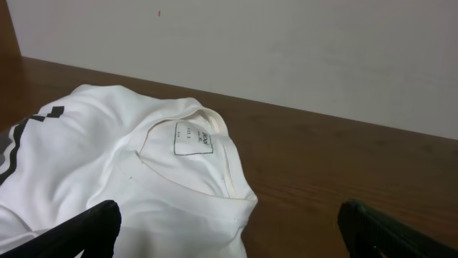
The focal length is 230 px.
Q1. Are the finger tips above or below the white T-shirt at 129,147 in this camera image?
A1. Below.

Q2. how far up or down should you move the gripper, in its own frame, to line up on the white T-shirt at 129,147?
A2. Down 4.8 cm.

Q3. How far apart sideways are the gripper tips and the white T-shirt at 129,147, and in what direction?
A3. Left 10.1 cm.

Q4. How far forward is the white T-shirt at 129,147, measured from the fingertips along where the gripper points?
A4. 13.2 cm.

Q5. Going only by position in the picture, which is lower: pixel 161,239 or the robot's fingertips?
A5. Pixel 161,239.

